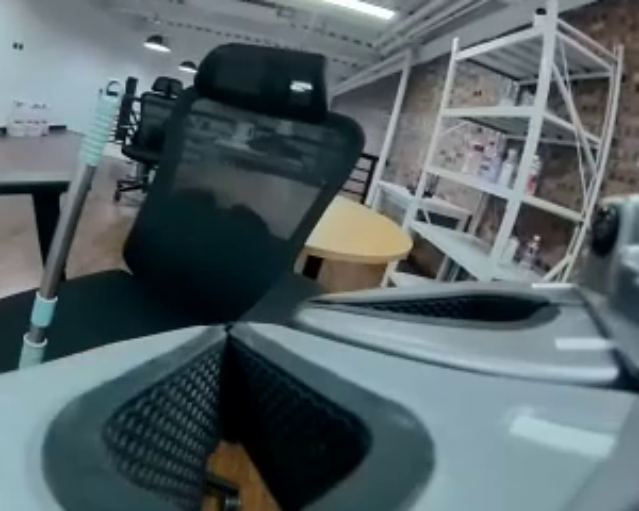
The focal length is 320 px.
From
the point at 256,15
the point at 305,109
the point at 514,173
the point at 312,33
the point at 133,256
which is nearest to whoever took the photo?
the point at 305,109

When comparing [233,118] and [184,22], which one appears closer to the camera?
[233,118]

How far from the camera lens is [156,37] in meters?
3.98

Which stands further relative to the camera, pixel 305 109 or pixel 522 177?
pixel 522 177

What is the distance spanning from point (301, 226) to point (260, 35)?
513.2 cm

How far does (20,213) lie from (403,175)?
12.928 ft

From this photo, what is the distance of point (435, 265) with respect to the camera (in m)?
3.06

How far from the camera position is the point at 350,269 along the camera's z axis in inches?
113.21

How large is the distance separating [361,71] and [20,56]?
5416 millimetres

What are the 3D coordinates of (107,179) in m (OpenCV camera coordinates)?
(-2.216, -0.729, 2.834)

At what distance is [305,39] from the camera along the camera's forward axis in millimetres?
4520

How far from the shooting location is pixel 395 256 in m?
0.98

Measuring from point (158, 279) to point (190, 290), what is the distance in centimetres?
9.9

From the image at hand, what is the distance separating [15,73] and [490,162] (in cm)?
544.2

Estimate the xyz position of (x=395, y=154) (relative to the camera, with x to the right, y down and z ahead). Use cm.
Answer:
(105.1, -130.9, 426.1)

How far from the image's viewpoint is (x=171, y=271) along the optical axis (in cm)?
73.5

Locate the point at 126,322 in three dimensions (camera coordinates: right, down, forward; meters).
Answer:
(-0.390, 0.160, 0.605)

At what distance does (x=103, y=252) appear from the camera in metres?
1.69

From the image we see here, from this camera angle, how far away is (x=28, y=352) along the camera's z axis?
0.929ft

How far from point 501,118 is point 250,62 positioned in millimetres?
1649

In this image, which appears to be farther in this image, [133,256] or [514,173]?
[514,173]

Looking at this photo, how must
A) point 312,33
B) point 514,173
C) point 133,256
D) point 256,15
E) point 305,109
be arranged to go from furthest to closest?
1. point 312,33
2. point 256,15
3. point 514,173
4. point 133,256
5. point 305,109

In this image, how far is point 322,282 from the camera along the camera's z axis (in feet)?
7.98
